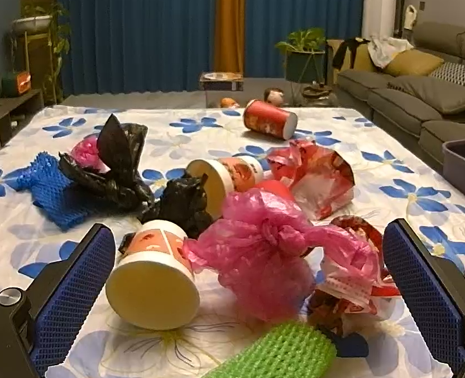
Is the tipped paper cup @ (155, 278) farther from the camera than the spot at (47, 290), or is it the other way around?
tipped paper cup @ (155, 278)
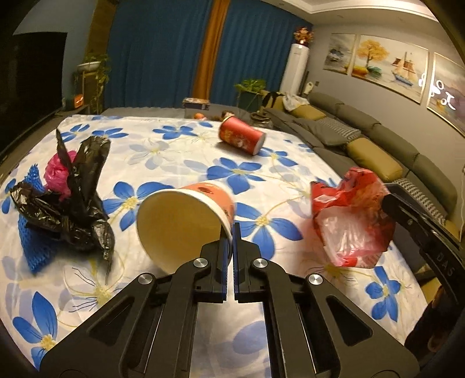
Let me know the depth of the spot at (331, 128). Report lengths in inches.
68.7
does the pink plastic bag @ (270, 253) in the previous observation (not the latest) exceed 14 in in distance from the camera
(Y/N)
N.
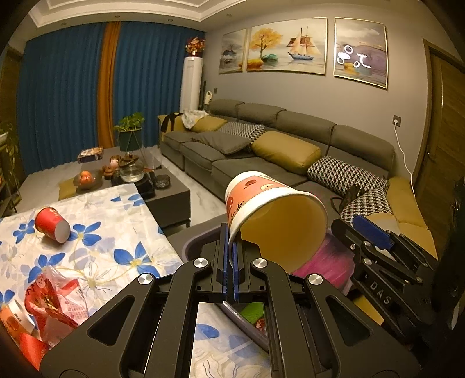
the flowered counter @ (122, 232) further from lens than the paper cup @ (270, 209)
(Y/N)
Y.
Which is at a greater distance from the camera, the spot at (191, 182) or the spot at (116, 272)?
spot at (191, 182)
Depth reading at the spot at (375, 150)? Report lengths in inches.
45.1
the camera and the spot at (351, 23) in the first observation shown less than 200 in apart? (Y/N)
Y.
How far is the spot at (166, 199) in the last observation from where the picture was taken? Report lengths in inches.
36.5
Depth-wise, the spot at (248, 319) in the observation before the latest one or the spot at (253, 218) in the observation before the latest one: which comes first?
spot at (248, 319) in the observation before the latest one
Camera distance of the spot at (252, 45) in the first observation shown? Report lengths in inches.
130.8
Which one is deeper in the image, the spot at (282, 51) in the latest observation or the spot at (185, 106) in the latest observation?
spot at (185, 106) in the latest observation
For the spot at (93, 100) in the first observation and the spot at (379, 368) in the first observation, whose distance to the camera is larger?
spot at (93, 100) in the first observation
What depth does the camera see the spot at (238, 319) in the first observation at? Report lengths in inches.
11.1
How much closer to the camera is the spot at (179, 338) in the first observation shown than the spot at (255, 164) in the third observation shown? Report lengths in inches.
51.7
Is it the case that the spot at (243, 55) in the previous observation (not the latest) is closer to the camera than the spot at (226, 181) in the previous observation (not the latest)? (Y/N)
N.
